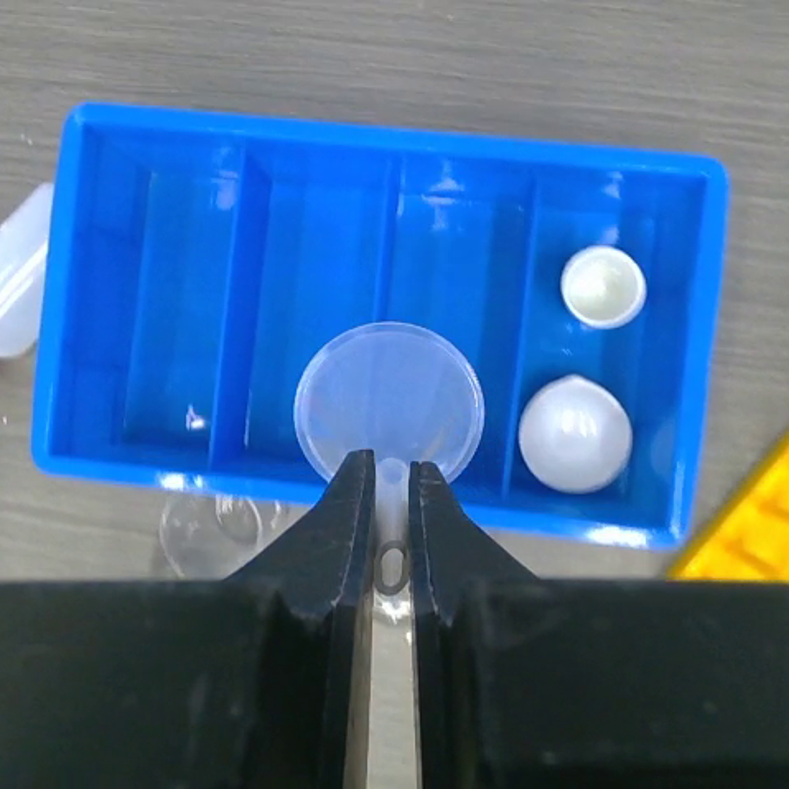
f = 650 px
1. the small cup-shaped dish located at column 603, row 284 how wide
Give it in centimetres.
About 4.7 centimetres.
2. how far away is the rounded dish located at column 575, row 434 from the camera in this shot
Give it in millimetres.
About 383 millimetres.
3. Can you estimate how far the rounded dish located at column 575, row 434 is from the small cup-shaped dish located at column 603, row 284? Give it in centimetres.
About 8.9 centimetres.
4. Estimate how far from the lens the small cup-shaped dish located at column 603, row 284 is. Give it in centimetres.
About 37.1 centimetres.
